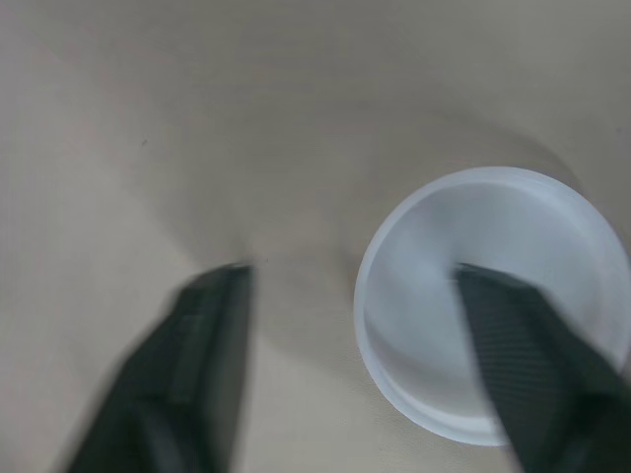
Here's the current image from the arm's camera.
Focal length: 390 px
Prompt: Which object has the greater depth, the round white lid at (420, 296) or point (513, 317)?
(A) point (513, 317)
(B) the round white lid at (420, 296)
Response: B

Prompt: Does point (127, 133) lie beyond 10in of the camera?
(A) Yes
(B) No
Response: B

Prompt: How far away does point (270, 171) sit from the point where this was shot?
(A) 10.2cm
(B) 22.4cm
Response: A

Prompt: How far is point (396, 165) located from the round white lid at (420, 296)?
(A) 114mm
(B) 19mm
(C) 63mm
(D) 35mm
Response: D

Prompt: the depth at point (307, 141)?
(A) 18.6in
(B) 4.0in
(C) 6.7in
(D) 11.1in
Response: B

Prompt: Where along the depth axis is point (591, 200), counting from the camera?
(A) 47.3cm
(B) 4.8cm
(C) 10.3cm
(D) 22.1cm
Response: C

